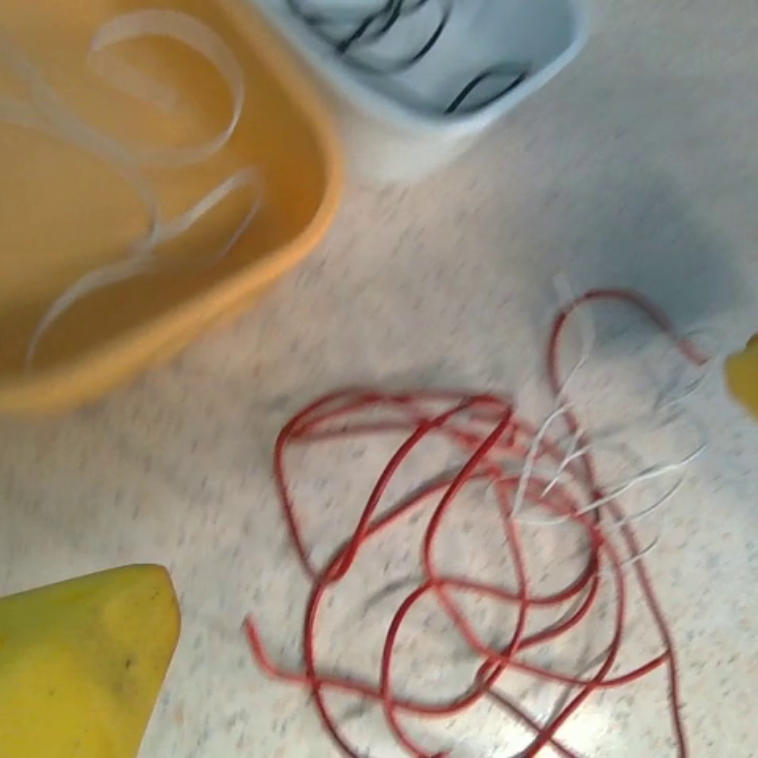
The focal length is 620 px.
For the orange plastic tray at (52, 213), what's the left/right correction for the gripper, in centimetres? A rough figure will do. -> For the orange plastic tray at (52, 213): 17 cm left.
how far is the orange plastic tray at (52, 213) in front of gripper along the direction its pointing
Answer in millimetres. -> Looks like 169 mm.
